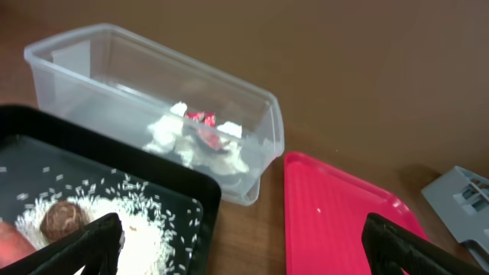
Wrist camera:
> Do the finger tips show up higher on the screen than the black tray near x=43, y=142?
no
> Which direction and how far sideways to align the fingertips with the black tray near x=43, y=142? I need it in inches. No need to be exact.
10 inches to the left
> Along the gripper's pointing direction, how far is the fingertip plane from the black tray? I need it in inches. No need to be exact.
approx. 8 inches
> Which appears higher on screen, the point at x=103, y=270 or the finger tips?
the finger tips
